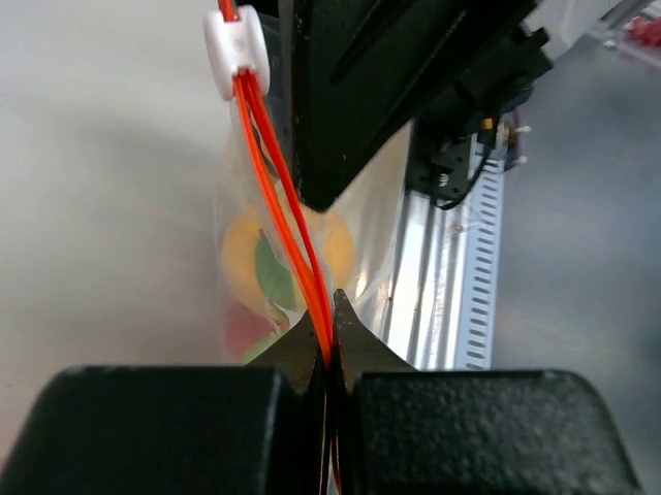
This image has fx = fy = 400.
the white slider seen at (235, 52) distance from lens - 9 cm
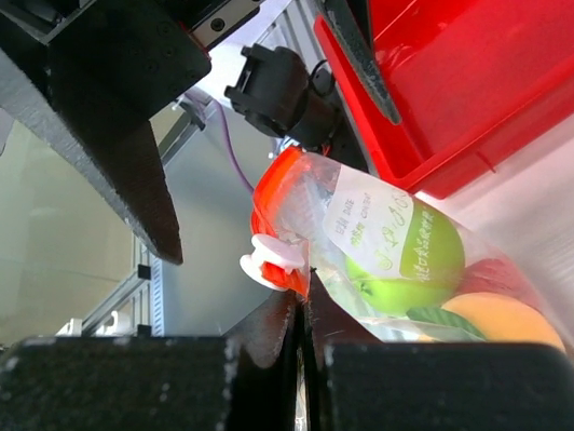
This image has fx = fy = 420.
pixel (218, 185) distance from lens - 69 cm
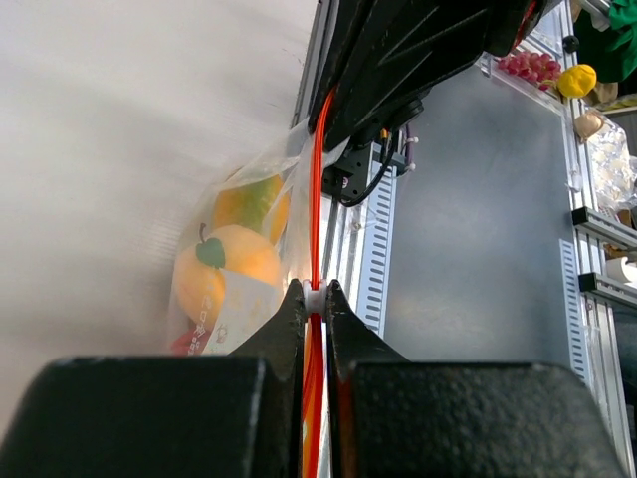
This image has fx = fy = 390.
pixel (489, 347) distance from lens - 51 cm
